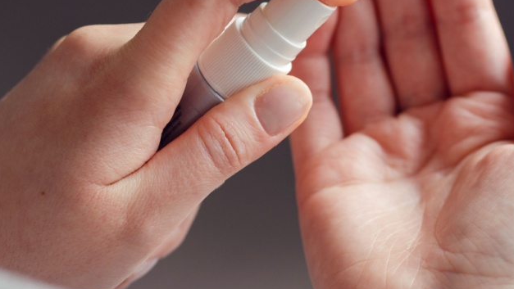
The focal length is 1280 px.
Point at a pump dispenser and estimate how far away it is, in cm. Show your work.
Location: (247, 55)
Endpoints: (159, 147), (316, 0)
Span in the image = sqrt((316 - 159)**2 + (147 - 0)**2) = 215 px
Real span ~ 7.0 cm
Depth = focal length * real span / span in the image = 1280 * 7.0 / 215 = 41.7 cm
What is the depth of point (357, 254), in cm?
45.4
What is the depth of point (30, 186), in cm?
42.4
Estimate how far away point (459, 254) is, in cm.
43.8
